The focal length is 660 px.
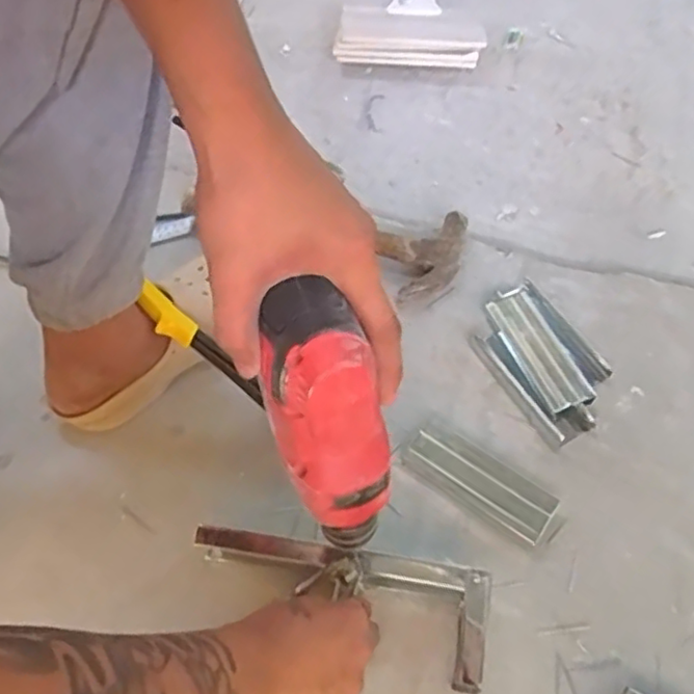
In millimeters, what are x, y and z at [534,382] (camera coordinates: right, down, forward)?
(186, 36, 652)

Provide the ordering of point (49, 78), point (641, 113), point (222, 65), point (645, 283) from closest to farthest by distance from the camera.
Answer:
point (222, 65) < point (49, 78) < point (645, 283) < point (641, 113)

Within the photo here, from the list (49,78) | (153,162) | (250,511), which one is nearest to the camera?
(49,78)

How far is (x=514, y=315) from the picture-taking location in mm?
688

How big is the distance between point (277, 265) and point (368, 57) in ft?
2.63

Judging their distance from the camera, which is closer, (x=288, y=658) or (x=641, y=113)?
(x=288, y=658)

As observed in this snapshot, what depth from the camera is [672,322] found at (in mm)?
703

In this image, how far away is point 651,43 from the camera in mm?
1030

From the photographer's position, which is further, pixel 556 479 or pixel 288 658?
pixel 556 479

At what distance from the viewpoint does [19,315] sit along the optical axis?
2.569 ft

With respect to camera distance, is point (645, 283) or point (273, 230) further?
point (645, 283)

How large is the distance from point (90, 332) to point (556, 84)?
0.82 m

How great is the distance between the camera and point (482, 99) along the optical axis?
100.1 cm

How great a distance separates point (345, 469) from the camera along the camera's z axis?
0.36 metres

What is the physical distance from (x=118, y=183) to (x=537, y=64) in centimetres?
83.3

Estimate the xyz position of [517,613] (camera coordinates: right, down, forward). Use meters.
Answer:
(0.141, 0.220, 0.538)

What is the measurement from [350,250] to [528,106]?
800 mm

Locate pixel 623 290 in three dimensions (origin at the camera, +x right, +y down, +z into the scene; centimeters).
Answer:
(30.7, -6.2, 72.9)

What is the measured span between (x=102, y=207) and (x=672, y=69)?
0.91 metres

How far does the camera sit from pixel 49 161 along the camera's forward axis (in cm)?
42.1

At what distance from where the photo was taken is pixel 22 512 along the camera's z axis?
59.2 cm

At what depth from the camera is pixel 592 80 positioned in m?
1.01

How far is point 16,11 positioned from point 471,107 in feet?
2.48
